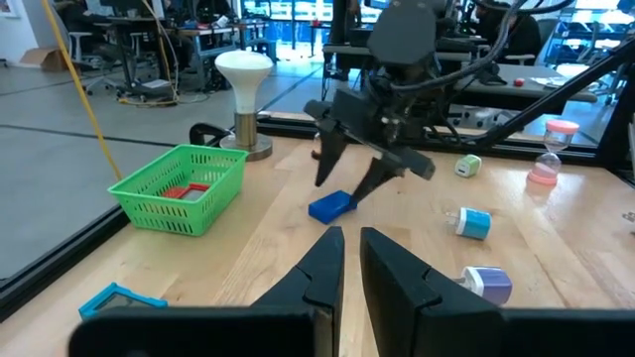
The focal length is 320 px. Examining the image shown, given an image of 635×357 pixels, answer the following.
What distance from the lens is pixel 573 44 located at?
10.395ft

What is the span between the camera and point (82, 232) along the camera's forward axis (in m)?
0.346

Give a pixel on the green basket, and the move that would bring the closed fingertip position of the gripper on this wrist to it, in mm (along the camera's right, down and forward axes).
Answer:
(179, 188), offset (-206, -9, 335)

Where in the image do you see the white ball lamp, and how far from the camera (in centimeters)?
[244,68], 49.5 centimeters

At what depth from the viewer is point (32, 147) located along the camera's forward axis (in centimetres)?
268.7

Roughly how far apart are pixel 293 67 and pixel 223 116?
5.484 feet

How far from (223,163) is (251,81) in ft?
0.483

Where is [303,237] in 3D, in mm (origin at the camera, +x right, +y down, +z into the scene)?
(-20, 66, 378)

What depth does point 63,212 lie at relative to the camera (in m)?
1.842

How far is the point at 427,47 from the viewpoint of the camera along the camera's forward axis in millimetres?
290

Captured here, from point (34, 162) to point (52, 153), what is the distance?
0.527 feet

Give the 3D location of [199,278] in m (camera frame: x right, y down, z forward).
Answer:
(-0.118, 0.095, 0.314)

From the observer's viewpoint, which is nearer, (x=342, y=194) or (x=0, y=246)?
(x=342, y=194)

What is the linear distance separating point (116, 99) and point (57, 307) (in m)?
4.490

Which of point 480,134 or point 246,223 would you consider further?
point 480,134

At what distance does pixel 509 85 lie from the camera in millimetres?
886

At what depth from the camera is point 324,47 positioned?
3.487 ft

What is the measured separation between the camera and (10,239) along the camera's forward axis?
1625mm

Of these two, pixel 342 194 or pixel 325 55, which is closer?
pixel 342 194
